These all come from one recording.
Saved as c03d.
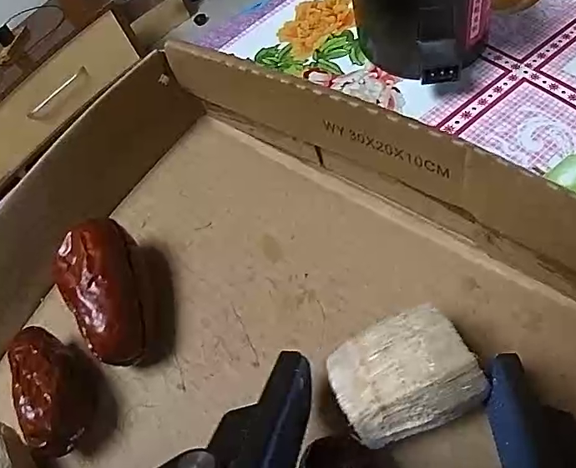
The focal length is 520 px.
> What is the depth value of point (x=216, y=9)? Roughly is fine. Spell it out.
One thousand eight hundred twenty-six millimetres
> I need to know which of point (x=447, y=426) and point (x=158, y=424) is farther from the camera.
Point (x=158, y=424)
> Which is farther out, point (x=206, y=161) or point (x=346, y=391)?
Point (x=206, y=161)
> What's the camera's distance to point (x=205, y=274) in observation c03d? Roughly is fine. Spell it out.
One hundred sixty-seven millimetres
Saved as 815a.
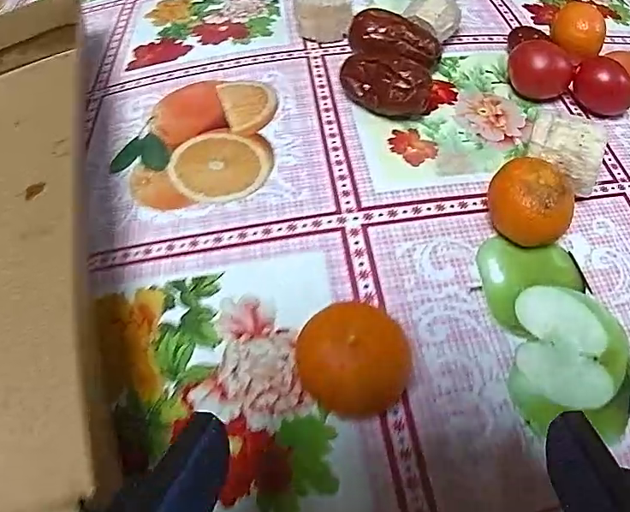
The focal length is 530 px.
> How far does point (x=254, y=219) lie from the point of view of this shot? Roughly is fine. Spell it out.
Two hundred three millimetres
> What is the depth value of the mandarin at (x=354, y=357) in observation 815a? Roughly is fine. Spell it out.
One hundred forty-two millimetres
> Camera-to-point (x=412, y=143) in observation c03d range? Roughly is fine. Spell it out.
One hundred twenty-eight millimetres
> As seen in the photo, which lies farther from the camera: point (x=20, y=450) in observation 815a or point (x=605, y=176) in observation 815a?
Point (x=605, y=176) in observation 815a
